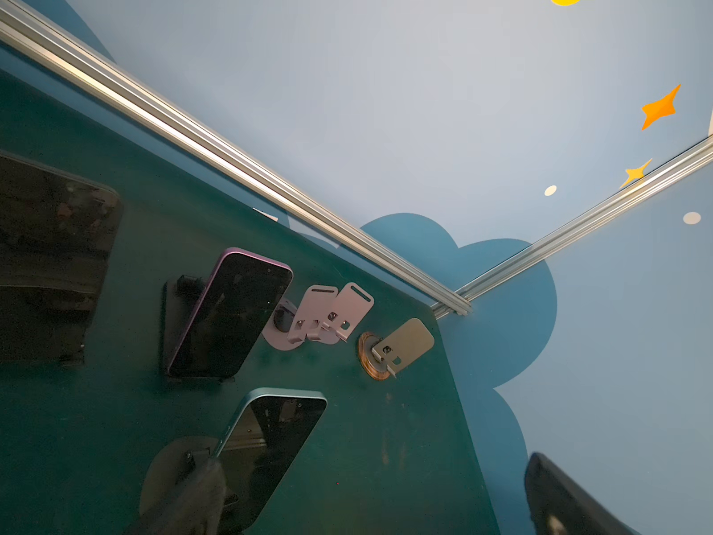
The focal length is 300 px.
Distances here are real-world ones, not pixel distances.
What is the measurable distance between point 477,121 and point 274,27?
311 mm

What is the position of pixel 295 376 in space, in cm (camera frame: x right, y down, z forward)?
(-8.5, 14.7, 42.1)

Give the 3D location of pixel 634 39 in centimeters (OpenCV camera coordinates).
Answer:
(39.4, -29.9, 42.9)

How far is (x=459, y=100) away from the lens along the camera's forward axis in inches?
18.22

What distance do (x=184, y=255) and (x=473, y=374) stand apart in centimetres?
70.2

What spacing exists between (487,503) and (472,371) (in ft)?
0.91

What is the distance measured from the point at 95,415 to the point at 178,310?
4.59 inches

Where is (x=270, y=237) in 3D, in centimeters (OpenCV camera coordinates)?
(-14.7, -4.4, 53.4)

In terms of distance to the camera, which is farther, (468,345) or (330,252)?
(468,345)

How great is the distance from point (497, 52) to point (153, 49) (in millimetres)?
428

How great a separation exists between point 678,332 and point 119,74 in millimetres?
929

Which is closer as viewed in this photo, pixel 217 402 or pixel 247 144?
pixel 217 402

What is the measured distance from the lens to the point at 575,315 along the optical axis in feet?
2.11

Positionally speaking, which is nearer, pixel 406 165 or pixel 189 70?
pixel 189 70

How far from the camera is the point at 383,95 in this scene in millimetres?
445

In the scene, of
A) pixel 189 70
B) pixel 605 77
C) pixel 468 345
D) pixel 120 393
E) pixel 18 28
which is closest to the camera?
pixel 120 393

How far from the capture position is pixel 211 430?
31.4cm

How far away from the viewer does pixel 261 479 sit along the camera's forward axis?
0.757 ft

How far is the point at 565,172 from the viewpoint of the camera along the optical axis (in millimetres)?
587

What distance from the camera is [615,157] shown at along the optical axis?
0.57 metres

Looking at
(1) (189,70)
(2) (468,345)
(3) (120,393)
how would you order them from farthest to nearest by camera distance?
(2) (468,345) > (1) (189,70) > (3) (120,393)

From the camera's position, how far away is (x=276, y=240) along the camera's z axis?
0.54 metres

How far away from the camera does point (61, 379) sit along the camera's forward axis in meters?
0.26
